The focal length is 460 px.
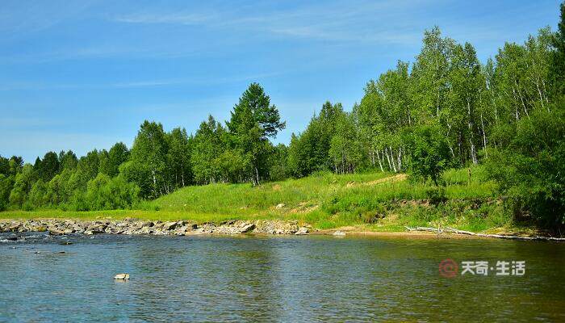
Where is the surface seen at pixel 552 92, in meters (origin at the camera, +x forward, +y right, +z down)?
(53.62, 31.36, -8.02)

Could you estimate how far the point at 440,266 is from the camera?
27.0 meters

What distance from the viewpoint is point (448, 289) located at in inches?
835

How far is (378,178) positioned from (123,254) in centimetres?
4371

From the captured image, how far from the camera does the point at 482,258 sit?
94.9 feet

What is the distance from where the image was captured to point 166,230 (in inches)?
2211

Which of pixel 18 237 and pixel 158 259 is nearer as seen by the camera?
pixel 158 259

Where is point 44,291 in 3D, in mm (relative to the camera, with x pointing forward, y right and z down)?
(22078, -11369, 6235)

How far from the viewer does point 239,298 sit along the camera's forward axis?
2053 cm

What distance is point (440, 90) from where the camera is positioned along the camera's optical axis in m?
66.3

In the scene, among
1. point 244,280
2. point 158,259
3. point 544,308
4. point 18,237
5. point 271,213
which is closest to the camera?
point 544,308

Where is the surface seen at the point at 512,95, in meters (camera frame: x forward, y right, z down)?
(68.25, 34.07, -9.73)

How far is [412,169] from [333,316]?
38106 mm

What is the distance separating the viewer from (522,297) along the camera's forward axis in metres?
19.2

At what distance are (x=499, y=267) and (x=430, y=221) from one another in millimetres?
22557

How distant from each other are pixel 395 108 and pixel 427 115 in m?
8.42

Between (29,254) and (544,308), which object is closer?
(544,308)

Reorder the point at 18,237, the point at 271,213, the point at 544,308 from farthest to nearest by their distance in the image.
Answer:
the point at 271,213 → the point at 18,237 → the point at 544,308

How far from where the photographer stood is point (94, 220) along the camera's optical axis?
235 ft

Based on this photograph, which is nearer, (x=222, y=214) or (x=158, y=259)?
(x=158, y=259)

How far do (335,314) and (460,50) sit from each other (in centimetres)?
6023

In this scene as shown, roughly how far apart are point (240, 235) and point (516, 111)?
42227mm

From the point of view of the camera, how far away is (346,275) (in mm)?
25188
